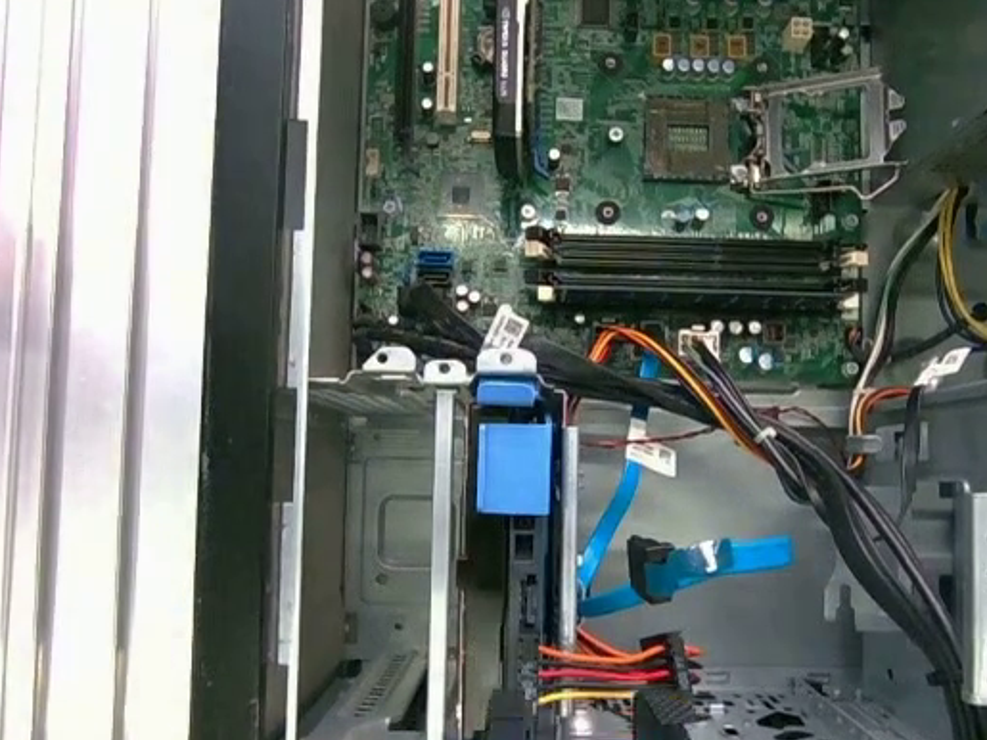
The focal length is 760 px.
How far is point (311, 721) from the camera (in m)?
0.259
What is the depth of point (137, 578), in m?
0.375
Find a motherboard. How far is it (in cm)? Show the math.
Position in the image: (608, 144)
Opposite edges: (364, 157), (858, 176)
Span in pixels = √((858 − 364)² + (176 − 157)²) = 494 px
Physical span ≈ 23.6 cm
Distance from the camera = focal length × physical span ÷ span in pixels = 760 × 23.6 ÷ 494 = 36.3 cm
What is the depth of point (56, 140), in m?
0.386
